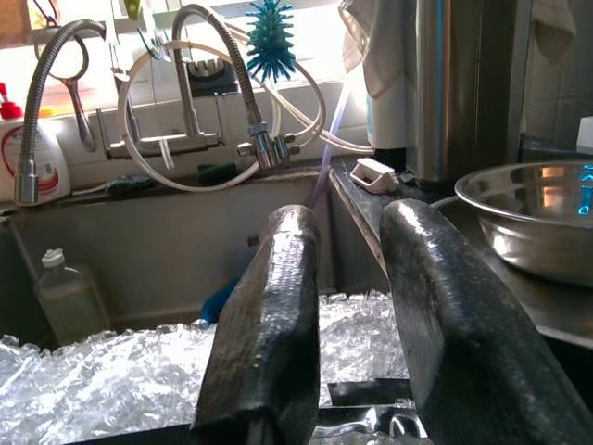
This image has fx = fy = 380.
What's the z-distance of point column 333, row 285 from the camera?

25.0 inches

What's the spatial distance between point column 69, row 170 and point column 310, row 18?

18.9 inches

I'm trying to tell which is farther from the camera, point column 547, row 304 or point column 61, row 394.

Point column 547, row 304

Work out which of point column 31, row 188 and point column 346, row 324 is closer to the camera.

Point column 346, row 324

